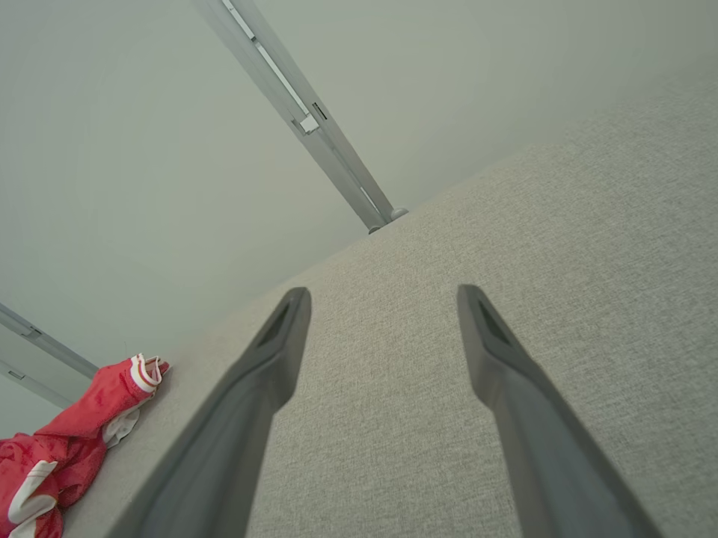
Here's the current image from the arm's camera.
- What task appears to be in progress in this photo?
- The open gripper appears to be preparing to handle the red and white fabric item.
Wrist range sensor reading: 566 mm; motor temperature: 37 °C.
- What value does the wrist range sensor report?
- 566 mm
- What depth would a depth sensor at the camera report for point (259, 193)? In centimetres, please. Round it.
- 72 centimetres
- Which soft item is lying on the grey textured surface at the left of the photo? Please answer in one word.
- Cloth
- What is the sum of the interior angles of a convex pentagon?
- 540 degrees
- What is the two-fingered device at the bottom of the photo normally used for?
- It is normally used for grasping and holding objects.
